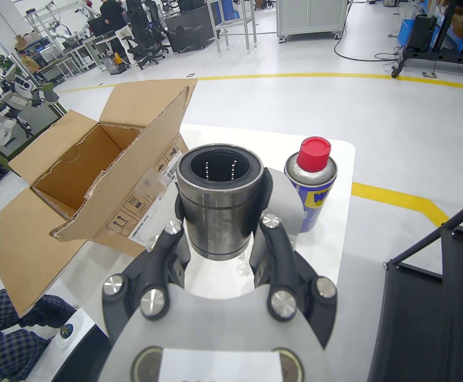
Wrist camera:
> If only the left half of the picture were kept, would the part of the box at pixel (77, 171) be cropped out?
No.
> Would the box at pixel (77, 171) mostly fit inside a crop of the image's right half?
No.
